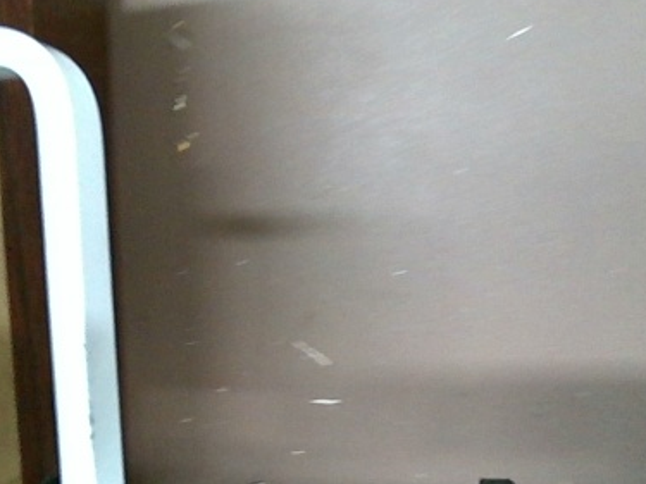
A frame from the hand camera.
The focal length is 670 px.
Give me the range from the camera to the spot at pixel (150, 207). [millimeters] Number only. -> 290
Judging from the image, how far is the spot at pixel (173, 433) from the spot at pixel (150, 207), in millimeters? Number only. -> 101
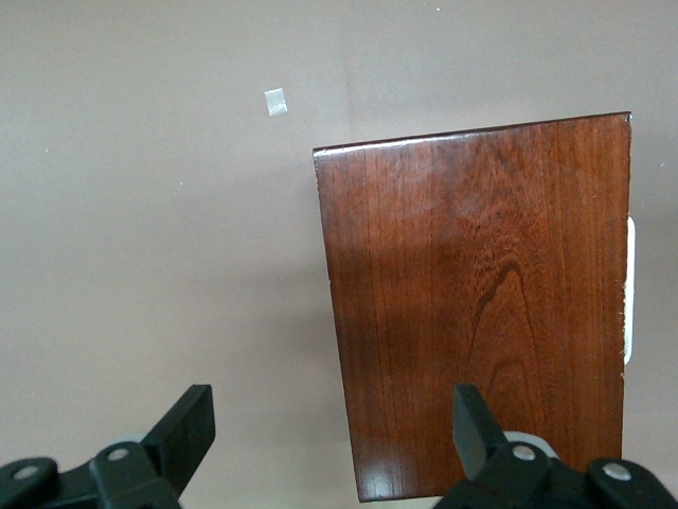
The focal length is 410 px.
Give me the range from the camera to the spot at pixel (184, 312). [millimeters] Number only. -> 586
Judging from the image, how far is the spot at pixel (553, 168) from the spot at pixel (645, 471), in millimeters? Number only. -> 287
